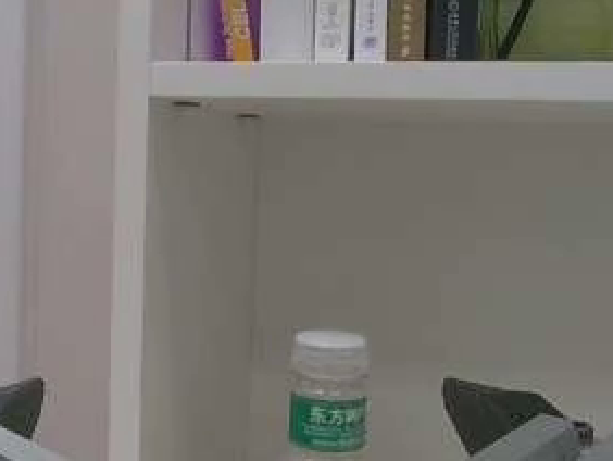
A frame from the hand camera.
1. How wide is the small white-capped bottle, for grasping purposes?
about 3.8 centimetres
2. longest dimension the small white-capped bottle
about 6.2 centimetres
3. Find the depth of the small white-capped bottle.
about 43.5 centimetres
